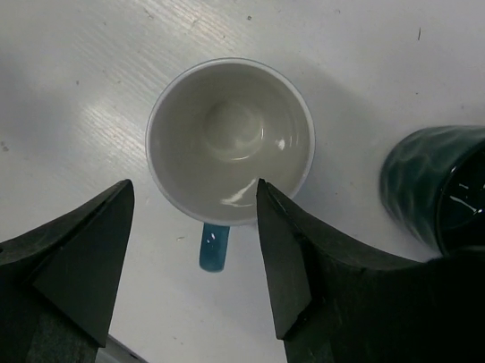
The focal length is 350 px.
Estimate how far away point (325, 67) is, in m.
0.260
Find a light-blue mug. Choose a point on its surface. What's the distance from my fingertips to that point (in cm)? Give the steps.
Where the fingertips would meet: pixel (192, 190), depth ≈ 14.9 cm
Light-blue mug: pixel (231, 125), depth ≈ 26.9 cm
Ahead = object depth - fingertip depth = 26.9 - 14.9 = 12.0 cm
Right of the fingertips ≈ 2.5 cm
Down from the fingertips ≈ -3.5 cm
Straight-line distance = √(ahead² + right² + down²) = √(12.0² + 2.5² + (-3.5)²) = 12.7 cm
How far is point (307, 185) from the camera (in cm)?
27.1
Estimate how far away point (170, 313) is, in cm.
29.4
